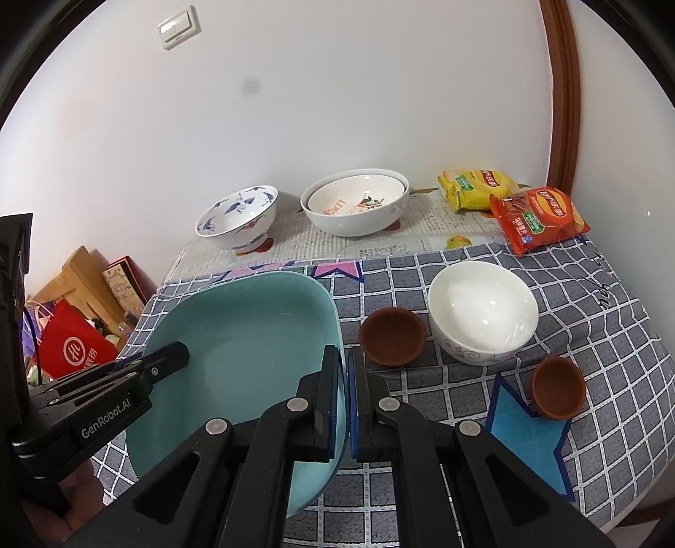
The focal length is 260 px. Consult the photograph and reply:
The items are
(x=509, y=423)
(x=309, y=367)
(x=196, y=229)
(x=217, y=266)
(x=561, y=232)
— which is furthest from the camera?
(x=217, y=266)

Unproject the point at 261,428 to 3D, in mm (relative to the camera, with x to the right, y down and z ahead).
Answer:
(-23, 39, 63)

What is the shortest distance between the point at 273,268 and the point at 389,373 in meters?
0.250

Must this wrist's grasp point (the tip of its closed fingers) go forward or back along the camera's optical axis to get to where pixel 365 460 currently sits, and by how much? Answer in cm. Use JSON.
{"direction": "back", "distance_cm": 6.8}

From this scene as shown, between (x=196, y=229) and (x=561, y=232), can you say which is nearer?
(x=561, y=232)

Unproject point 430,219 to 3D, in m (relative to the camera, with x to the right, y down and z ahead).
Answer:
(0.162, -0.125, 0.449)

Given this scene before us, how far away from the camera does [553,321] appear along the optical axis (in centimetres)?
24.7

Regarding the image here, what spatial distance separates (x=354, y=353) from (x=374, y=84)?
20.14 inches

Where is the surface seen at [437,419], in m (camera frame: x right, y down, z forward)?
(0.092, 0.129, 0.218)

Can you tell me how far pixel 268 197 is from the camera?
0.511 m

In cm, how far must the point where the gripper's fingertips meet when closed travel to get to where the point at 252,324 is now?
6.9

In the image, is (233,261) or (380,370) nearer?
(380,370)

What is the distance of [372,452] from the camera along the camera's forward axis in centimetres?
6.1

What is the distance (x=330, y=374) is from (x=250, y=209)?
53.6cm

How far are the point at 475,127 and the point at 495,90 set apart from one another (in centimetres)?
10.9

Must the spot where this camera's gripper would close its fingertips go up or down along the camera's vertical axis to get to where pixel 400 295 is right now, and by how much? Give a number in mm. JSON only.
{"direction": "up", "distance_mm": 26}

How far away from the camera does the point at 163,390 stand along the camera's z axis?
0.428 ft

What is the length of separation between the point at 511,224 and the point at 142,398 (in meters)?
0.461

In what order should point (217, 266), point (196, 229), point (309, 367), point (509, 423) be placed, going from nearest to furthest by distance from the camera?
point (309, 367)
point (509, 423)
point (196, 229)
point (217, 266)

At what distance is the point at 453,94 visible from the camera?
390mm

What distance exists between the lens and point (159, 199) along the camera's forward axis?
52.9 centimetres

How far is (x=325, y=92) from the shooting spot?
0.403 meters

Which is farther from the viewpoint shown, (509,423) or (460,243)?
(460,243)

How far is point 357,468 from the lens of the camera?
0.200m

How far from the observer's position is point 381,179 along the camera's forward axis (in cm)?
48.7

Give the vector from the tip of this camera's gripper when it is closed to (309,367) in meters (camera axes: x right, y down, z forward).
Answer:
(-0.019, 0.006, 0.005)

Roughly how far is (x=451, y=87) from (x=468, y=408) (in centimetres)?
56.3
